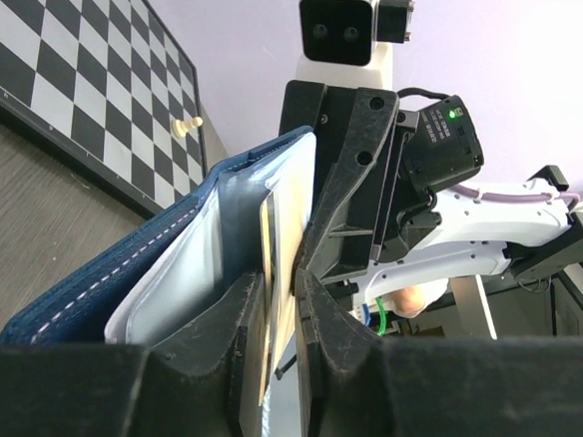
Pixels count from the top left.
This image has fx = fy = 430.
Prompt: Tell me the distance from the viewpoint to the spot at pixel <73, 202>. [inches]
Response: 12.8 inches

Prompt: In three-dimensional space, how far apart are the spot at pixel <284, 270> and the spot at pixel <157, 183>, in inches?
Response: 11.8 inches

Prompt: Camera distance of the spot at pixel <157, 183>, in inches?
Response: 16.5 inches

